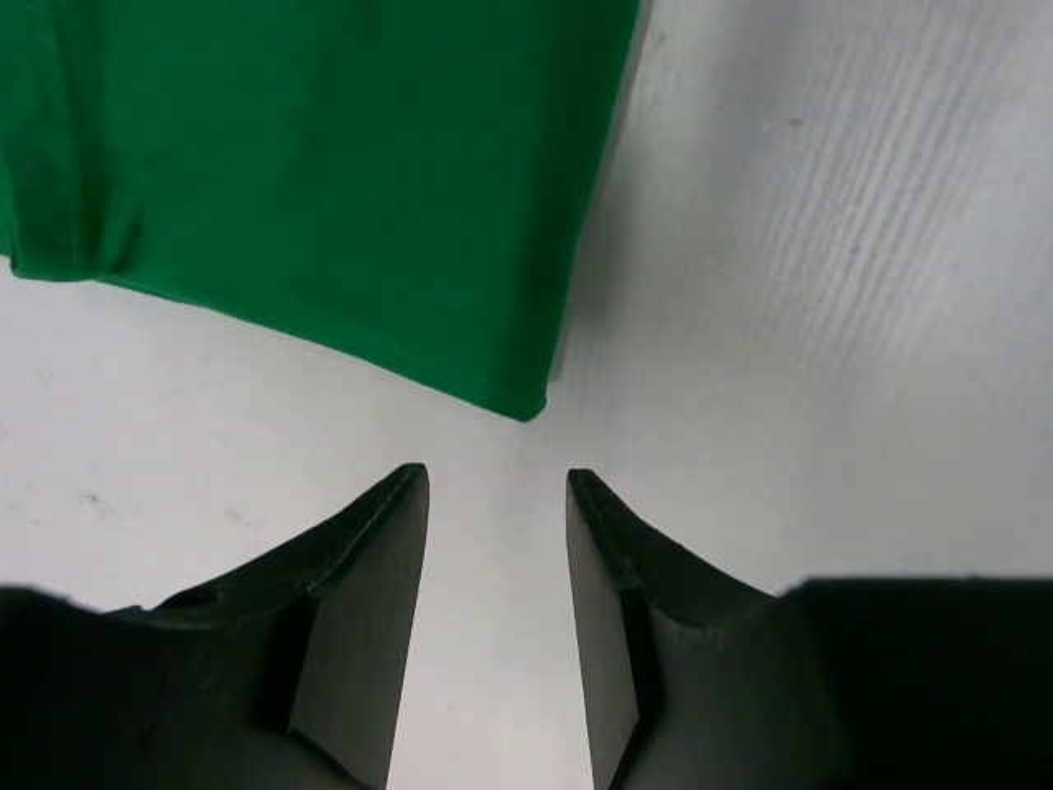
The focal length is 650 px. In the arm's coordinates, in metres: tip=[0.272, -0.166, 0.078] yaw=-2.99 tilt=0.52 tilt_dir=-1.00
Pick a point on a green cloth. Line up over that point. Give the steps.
Green cloth: pixel (356, 176)
Going straight down, the gripper lands at: (543, 390)
Offset right in the picture ≈ -0.051 m
Offset up in the picture ≈ 0.061 m
Picture right, in the arm's axes = (cos(yaw), sin(yaw)) = (cos(-2.99), sin(-2.99)) = (-0.989, -0.151)
Picture up, in the arm's axes = (-sin(yaw), cos(yaw)) = (0.151, -0.989)
Move = offset right × picture right + offset up × picture up = -0.051 × (-0.989, -0.151) + 0.061 × (0.151, -0.989) = (0.060, -0.053) m
New position = tip + move = (0.272, -0.166) + (0.060, -0.053) = (0.332, -0.219) m
Length of the move = √(0.060² + (-0.053)²) = 0.080 m
Already lined up (within 0.02 m)? 0.080 ≥ 0.02, so no
